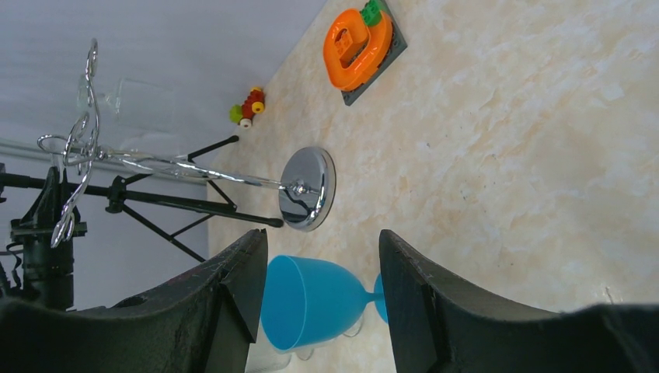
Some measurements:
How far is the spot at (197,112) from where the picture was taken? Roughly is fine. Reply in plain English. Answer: The depth is 85 centimeters.
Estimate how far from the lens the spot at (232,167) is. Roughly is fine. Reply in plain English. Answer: I'd say 89 centimeters.
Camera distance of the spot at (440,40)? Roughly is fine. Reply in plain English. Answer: The depth is 42 centimeters.
